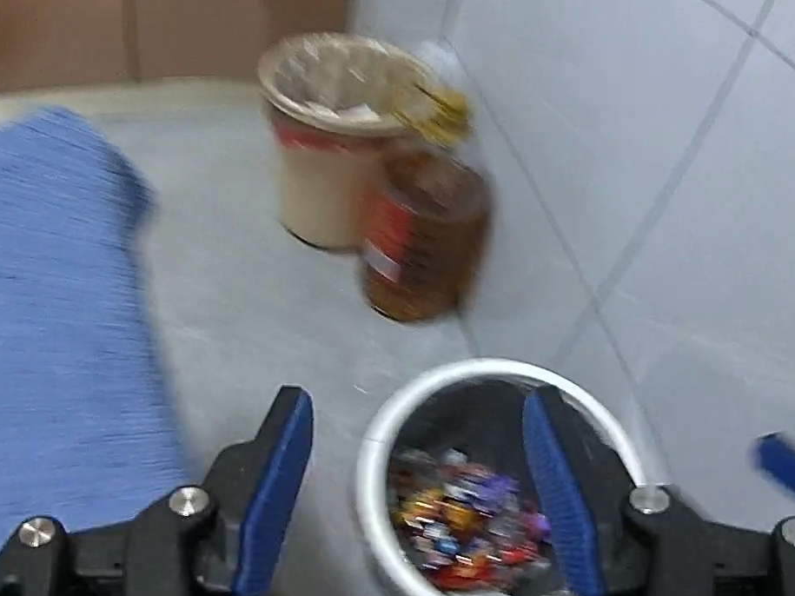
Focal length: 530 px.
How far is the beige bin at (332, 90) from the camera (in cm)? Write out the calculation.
Physical span ≈ 33.3 cm
Edges: (280, 215), (363, 38)
Span in pixels = √((363 − 280)² + (215 − 38)²) = 195 px
Distance from the camera = focal length × physical span ÷ span in pixels = 530 × 33.3 ÷ 195 = 90.5 cm
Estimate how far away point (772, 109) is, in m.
0.291
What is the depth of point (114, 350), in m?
0.198
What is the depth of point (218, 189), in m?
0.941
